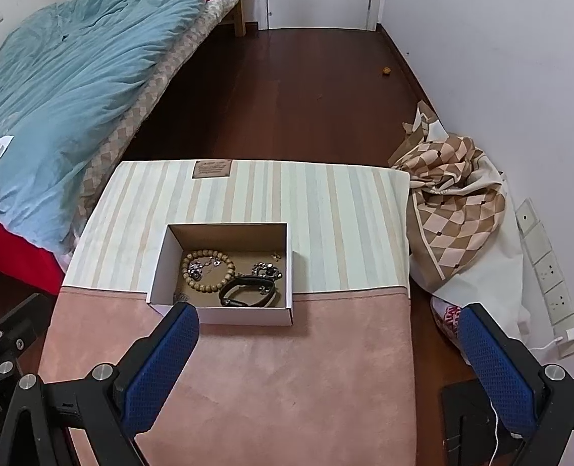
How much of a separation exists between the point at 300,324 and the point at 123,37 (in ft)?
3.290

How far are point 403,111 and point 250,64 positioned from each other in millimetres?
995

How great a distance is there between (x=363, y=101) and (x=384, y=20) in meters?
1.087

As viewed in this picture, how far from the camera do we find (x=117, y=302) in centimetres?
43.1

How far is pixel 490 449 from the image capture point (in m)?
0.552

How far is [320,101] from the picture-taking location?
4.772 feet

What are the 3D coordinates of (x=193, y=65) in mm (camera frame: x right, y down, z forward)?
(-651, -1088, 1782)

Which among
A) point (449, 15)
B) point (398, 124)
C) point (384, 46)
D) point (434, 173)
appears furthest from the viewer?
point (384, 46)

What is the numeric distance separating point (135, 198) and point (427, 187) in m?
0.749

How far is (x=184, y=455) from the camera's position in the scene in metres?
0.307

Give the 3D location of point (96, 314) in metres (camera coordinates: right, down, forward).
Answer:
(-0.309, 0.132, 0.419)

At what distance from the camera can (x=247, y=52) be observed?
1.843m

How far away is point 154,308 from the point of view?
369mm

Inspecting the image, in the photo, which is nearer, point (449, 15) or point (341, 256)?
point (341, 256)

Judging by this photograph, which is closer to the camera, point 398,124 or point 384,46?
point 398,124

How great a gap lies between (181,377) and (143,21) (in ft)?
3.761

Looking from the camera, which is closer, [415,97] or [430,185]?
[430,185]

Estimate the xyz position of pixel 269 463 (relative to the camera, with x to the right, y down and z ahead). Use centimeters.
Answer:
(-3.2, 28.0, 30.3)

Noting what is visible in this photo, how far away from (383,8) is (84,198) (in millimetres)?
2396

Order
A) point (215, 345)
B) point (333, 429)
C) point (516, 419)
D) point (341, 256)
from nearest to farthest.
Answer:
point (516, 419)
point (333, 429)
point (215, 345)
point (341, 256)

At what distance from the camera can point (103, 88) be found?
2.011 feet

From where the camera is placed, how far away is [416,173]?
2.701ft

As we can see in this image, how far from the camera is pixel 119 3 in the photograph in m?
1.245
